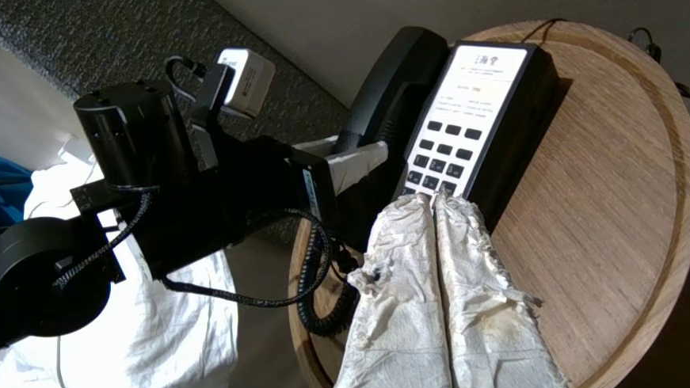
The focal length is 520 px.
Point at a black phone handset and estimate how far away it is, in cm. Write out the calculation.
Pixel: (401, 80)
Endpoints: (348, 120), (407, 145)
Apparent size = sqrt((407 - 348)^2 + (145 - 120)^2) = 64 px
True size: about 5.7 cm
Depth = focal length * true size / apparent size = 520 * 5.7 / 64 = 46.3 cm
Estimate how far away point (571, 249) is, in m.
0.372
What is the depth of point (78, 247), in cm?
31.5
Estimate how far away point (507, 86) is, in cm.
40.3
